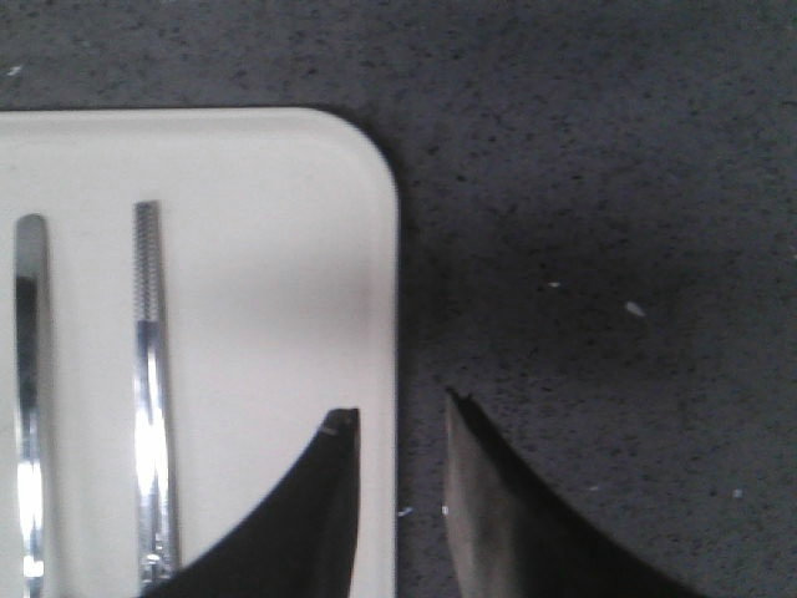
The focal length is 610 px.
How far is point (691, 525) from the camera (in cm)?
22.6
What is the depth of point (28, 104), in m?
0.208
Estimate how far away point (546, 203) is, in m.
0.220
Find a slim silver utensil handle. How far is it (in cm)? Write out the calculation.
Position in the image: (158, 555)
Opposite edges: (135, 397), (167, 395)
Size in the image = √((167 − 135)² + (397 − 395)²) = 32 px
Physical size ≈ 1.1 cm
Depth = focal length × physical size ÷ size in the image = 610 × 1.1 ÷ 32 = 21.0 cm
